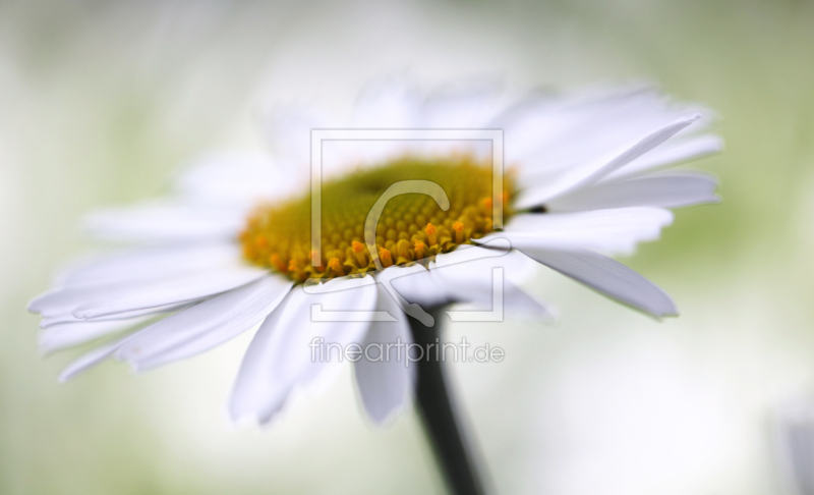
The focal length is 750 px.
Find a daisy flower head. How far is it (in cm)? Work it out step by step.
Position in the image: (381, 259)
Opposite edges: (45, 325), (716, 147)
Apparent span = √((716 − 45)² + (325 − 147)²) = 694 px
Physical span ≈ 4.5 cm
Depth = focal length × physical span ÷ apparent span = 750 × 4.5 ÷ 694 = 4.9 cm
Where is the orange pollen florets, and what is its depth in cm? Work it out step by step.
Position in the image: (391, 229)
Opposite edges: (242, 250), (511, 188)
Apparent span = √((511 − 242)² + (250 − 188)²) = 276 px
Physical span ≈ 1.9 cm
Depth = focal length × physical span ÷ apparent span = 750 × 1.9 ÷ 276 = 5.2 cm
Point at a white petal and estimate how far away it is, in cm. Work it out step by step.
Position in the image: (142, 293)
Opposite edges: (28, 308), (267, 273)
Apparent span = √((267 − 28)² + (308 − 273)²) = 242 px
Physical span ≈ 1.5 cm
Depth = focal length × physical span ÷ apparent span = 750 × 1.5 ÷ 242 = 4.6 cm
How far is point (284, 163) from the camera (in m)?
0.073
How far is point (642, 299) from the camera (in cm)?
3.8
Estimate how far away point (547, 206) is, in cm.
4.8
